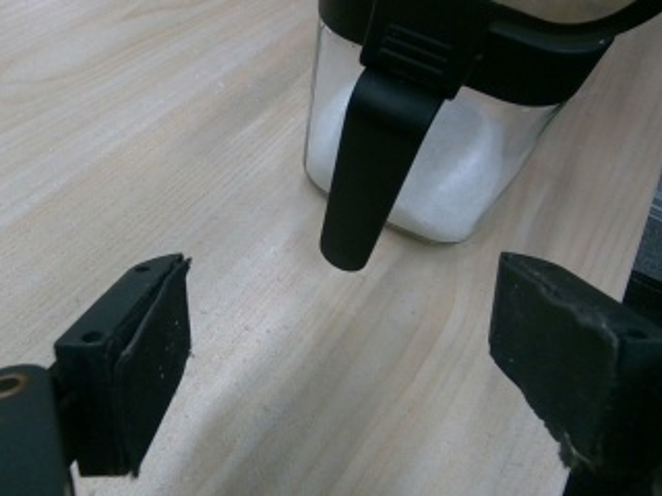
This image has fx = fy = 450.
distance camera the jar @ (431, 164)
In millimeters, please.
Answer:
approximately 139 mm
Order the point at (323, 114) and the point at (396, 151) by distance to the camera: which is closest?
Answer:
the point at (396, 151)
Is the point at (305, 329) at less than 200 mm from the camera? Return a boolean.
Answer:
true
